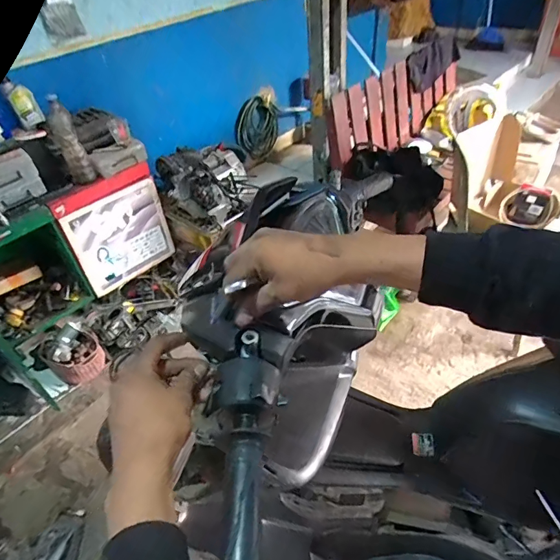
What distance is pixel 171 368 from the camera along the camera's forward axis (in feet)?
1.330

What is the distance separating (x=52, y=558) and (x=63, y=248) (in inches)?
38.34

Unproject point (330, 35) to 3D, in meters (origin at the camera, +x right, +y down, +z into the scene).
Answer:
(0.169, -0.816, 1.400)

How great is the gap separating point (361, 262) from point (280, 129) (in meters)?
2.378

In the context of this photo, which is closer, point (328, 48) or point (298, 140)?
point (328, 48)

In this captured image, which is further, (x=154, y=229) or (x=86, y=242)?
(x=154, y=229)

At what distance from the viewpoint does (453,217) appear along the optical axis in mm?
1556

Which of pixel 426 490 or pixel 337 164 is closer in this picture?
pixel 426 490

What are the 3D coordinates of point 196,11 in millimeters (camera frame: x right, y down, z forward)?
(-359, -1160, 1812)

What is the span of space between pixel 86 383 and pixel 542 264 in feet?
5.095

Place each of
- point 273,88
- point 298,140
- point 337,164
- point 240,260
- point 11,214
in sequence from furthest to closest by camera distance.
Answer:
point 298,140 > point 273,88 > point 337,164 > point 11,214 > point 240,260

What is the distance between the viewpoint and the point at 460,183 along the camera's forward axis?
140.9 centimetres

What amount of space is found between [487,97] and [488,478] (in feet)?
4.649

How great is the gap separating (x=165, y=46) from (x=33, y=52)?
556 mm

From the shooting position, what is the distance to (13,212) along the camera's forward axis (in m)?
1.362

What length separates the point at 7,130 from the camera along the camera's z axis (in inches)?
57.38

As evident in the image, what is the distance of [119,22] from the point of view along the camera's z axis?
1686mm

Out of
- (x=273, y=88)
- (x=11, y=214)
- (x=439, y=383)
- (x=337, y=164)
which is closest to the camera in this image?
(x=11, y=214)

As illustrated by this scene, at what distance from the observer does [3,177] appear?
1326 mm

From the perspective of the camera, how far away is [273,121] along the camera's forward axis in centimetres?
236.3

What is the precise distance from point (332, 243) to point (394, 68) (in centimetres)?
159.3

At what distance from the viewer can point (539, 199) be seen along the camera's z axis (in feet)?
5.005

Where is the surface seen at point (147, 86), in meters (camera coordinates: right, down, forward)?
(-0.605, -0.886, 1.920)
